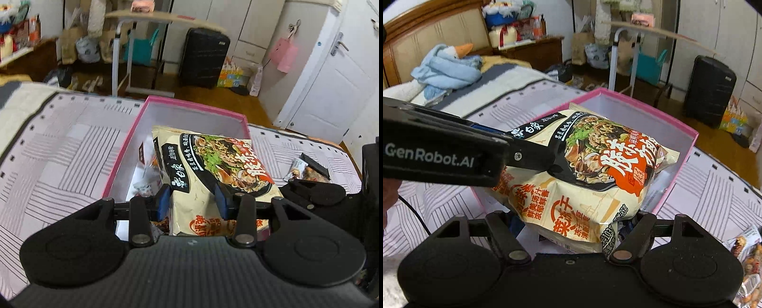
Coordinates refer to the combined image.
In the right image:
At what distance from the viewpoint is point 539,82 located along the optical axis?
24.35 inches

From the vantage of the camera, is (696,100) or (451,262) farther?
(696,100)

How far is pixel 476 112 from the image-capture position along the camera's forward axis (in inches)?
19.63

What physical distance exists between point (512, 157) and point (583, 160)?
4.9 centimetres

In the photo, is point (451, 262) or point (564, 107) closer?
point (451, 262)

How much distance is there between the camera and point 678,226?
0.072 m

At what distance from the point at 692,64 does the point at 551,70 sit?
1.166 meters

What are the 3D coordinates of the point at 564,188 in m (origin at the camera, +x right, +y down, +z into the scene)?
(-0.003, 0.015, 0.108)

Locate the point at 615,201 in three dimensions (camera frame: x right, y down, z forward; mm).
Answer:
(26, 21, 97)

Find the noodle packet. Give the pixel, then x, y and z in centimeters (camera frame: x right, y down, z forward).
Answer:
[591,171], at (1.4, 0.4, 11.4)

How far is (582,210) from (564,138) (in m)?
0.064

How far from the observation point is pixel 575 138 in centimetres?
13.9

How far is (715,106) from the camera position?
95.5 centimetres

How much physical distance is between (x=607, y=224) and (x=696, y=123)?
1.489 meters

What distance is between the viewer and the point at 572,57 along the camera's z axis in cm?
152.9

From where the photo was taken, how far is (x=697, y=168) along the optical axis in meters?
0.310

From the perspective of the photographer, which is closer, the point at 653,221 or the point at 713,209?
the point at 653,221

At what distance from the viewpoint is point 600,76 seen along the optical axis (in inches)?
59.07
